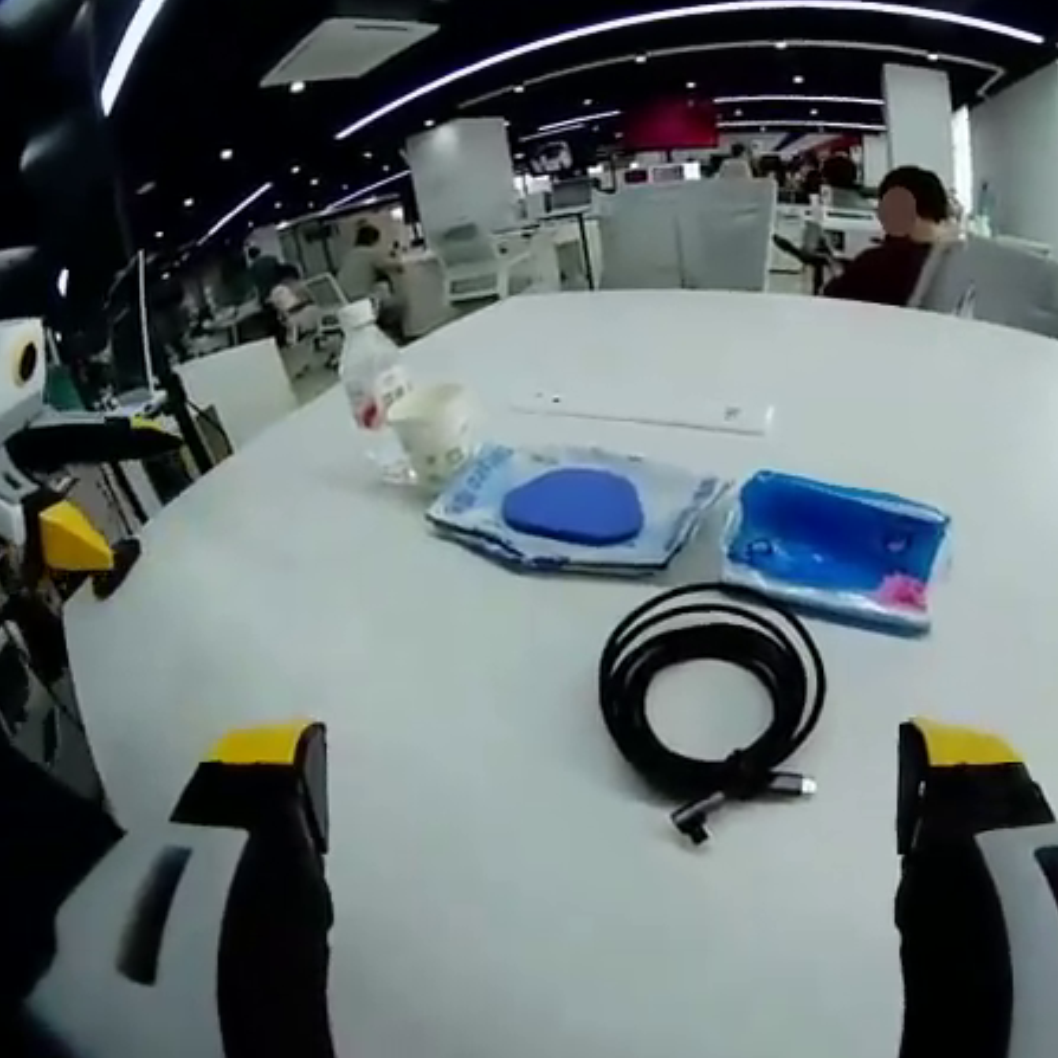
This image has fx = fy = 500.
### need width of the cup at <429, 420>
6.8 centimetres

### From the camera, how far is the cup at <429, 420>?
39.5 centimetres

